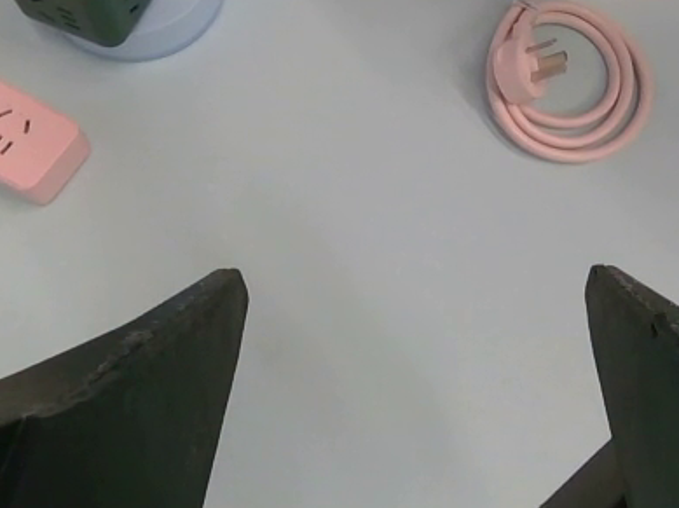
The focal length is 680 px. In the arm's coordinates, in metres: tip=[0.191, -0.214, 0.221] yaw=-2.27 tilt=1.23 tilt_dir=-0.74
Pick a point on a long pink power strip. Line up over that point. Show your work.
Long pink power strip: pixel (2, 131)
Where the gripper would land: (371, 377)
Offset right in the picture ≈ -0.187 m
Offset up in the picture ≈ 0.114 m
Picture right, in the arm's axes = (cos(yaw), sin(yaw)) = (cos(-2.27), sin(-2.27)) = (-0.644, -0.765)
Picture up, in the arm's axes = (-sin(yaw), cos(yaw)) = (0.765, -0.644)
Move = offset right × picture right + offset up × picture up = -0.187 × (-0.644, -0.765) + 0.114 × (0.765, -0.644) = (0.208, 0.070) m
Goal = tip + move = (0.191, -0.214) + (0.208, 0.070) = (0.399, -0.144) m
Length of the move = √(0.208² + 0.070²) = 0.219 m
Lined up to begin with (within 0.02 m)? 0.219 ≥ 0.02, so no
